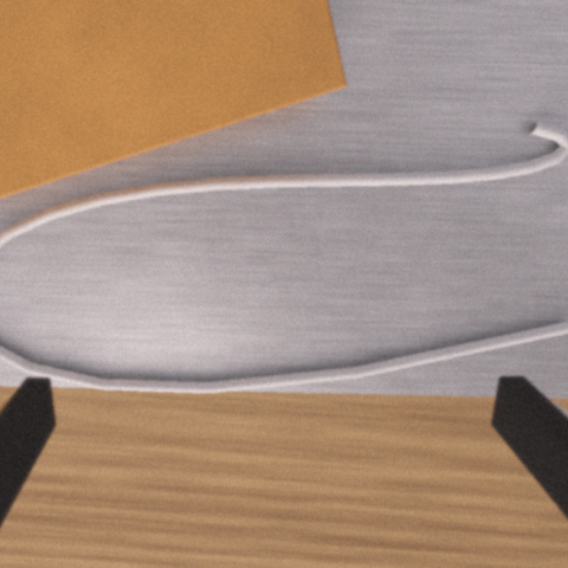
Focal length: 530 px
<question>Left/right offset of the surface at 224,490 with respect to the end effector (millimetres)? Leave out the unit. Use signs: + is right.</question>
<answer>-13</answer>
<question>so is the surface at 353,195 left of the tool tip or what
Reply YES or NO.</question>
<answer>NO</answer>
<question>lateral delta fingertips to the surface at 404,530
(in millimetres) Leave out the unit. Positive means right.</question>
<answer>82</answer>
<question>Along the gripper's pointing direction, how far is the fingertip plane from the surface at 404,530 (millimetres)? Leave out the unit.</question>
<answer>112</answer>
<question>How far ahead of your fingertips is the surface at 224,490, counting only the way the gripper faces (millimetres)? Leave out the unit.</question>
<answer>112</answer>
